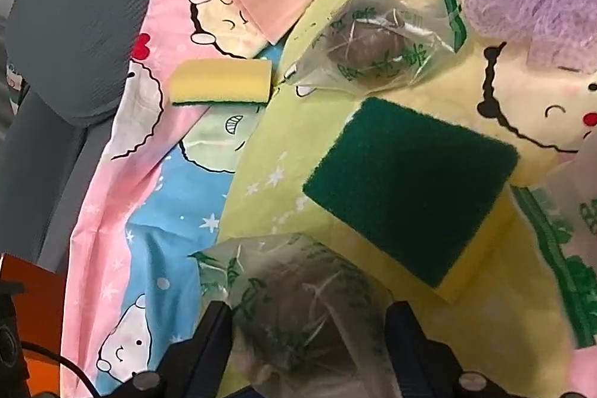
The physical width of the green-topped yellow sponge comes out to 6 cm.
From the viewpoint of this photo, the green-topped yellow sponge is 15 cm away.
